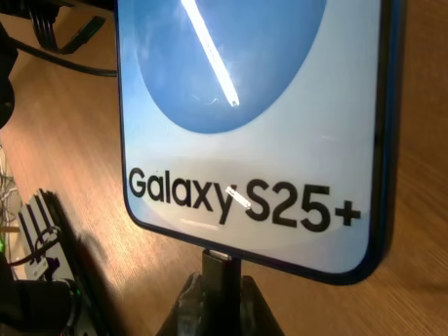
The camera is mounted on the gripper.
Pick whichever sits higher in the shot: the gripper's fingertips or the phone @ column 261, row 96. the phone @ column 261, row 96
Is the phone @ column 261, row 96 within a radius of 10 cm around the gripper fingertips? yes
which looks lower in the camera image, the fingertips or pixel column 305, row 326 pixel column 305, row 326
